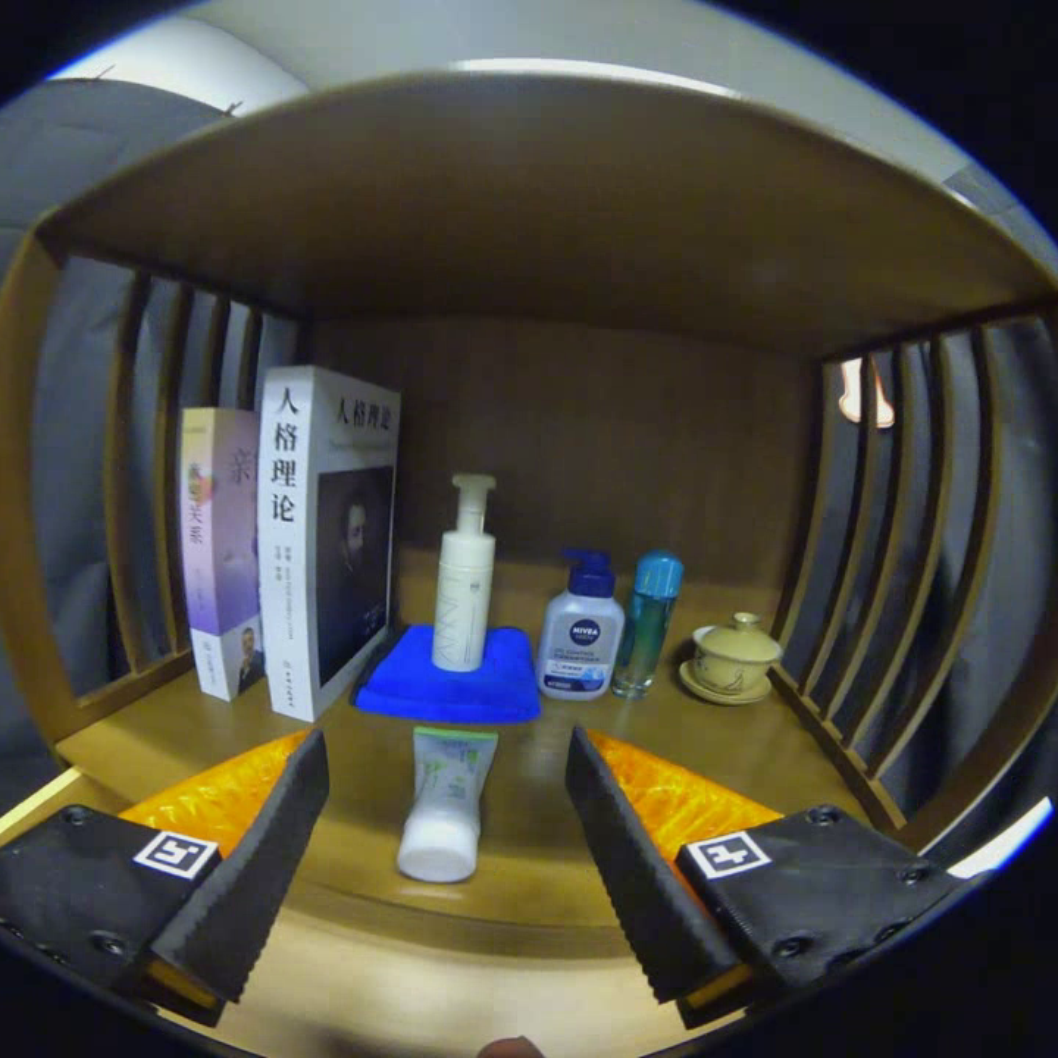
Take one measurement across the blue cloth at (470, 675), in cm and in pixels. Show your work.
Real span ~ 12.5 cm
Edges: (372, 674), (533, 676)
Span in the image = sqrt((533 - 372)**2 + (676 - 674)**2) = 161 px
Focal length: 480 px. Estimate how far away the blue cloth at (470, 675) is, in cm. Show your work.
Depth = focal length * real span / span in the image = 480 * 12.5 / 161 = 37.3 cm
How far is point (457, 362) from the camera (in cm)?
43.9
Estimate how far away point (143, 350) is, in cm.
25.6
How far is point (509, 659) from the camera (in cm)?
40.1
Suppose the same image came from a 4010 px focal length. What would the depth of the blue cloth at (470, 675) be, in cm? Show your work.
Depth = focal length * real span / span in the image = 4010 * 12.5 / 161 = 311.3 cm
